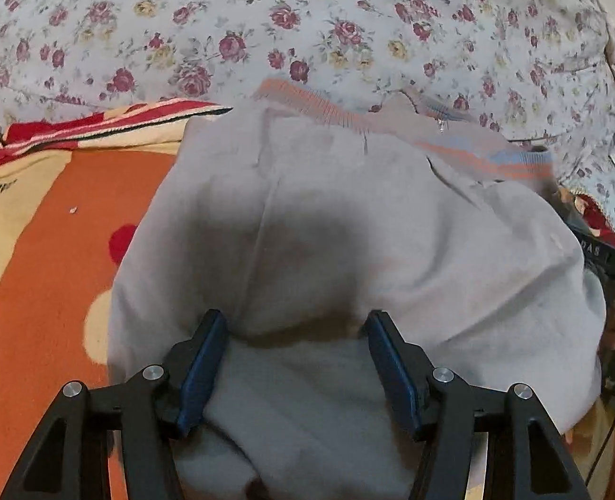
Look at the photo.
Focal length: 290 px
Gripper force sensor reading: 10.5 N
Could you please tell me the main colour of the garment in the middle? The garment in the middle is mostly pale grey.
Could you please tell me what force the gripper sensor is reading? The gripper force sensor is reading 10.5 N.
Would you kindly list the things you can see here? I can see a piece of clothing, a floral fabric, a colourful patterned cloth and two dark gripper fingers.
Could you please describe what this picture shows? A robot gripper is positioned over a crumpled garment lying on a brightly patterned cloth, with flowery fabric behind it.
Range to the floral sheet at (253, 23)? 210 mm
